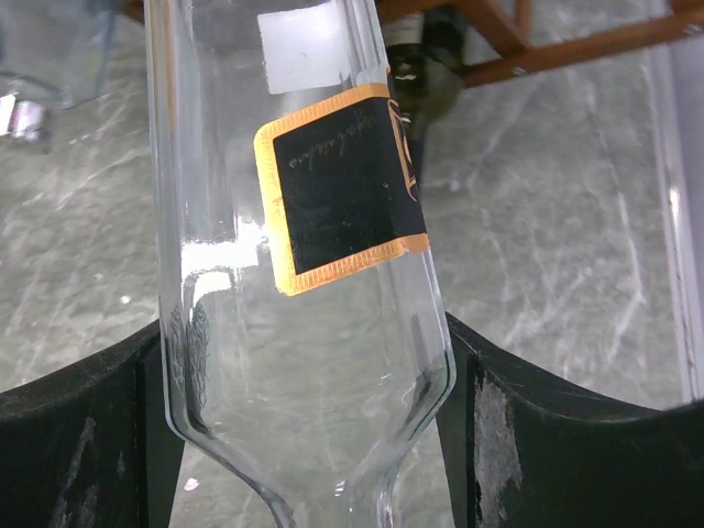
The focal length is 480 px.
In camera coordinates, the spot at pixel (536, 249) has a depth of 16.9in.
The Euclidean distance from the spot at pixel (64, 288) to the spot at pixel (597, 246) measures 18.3in.
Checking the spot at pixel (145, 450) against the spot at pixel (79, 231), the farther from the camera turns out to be the spot at pixel (79, 231).
